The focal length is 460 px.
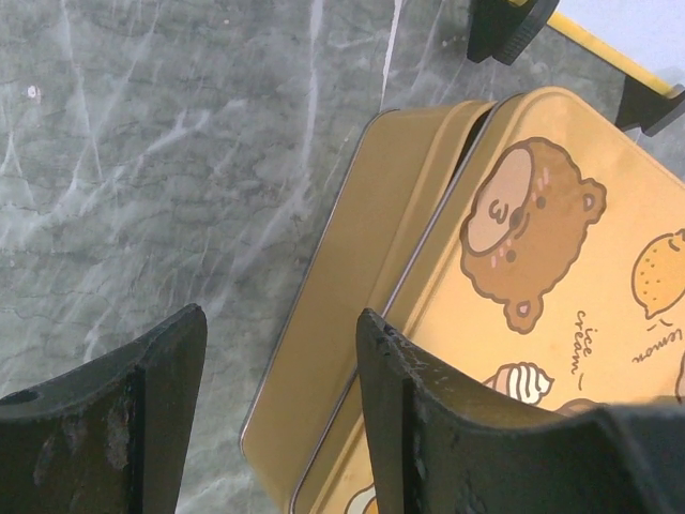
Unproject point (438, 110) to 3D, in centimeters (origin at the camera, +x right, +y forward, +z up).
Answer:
(3.4, 16.9, 5.2)

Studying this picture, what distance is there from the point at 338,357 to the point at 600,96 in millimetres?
254

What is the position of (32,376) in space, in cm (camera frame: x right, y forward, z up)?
(-10.9, 15.1, -4.2)

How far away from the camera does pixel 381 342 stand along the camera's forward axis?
112 millimetres

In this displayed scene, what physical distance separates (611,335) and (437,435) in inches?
5.47

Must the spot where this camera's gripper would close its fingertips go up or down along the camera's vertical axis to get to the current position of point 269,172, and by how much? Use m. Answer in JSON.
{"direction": "up", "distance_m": 0.053}

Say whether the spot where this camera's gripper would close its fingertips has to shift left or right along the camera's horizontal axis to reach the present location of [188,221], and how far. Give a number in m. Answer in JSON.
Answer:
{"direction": "left", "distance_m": 0.038}

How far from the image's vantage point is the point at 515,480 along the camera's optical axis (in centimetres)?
5.0

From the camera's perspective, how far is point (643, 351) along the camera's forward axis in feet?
0.61

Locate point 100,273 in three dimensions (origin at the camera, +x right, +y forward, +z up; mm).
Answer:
(-87, 157, -6)

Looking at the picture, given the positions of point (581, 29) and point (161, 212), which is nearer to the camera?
point (161, 212)

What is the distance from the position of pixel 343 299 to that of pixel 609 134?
0.337 ft

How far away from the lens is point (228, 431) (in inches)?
7.90

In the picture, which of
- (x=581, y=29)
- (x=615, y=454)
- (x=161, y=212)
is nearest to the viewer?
(x=615, y=454)

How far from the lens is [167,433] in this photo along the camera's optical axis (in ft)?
0.33

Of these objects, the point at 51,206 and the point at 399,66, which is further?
the point at 399,66

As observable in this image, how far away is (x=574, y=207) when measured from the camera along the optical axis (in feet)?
0.51

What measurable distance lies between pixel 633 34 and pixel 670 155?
0.16m

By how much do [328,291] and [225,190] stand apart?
0.06m

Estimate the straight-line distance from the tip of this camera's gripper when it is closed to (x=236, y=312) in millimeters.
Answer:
50

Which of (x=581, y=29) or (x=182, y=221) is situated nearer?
(x=182, y=221)

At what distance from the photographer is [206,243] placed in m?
0.18

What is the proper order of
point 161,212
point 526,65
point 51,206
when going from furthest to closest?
point 526,65
point 161,212
point 51,206

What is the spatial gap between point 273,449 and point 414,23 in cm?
19.3

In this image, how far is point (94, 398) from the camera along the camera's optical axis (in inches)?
2.76

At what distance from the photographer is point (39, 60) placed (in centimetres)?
13.4

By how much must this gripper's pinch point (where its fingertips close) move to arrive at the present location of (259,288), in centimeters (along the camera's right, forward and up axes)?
(-1.5, 4.7, 0.5)
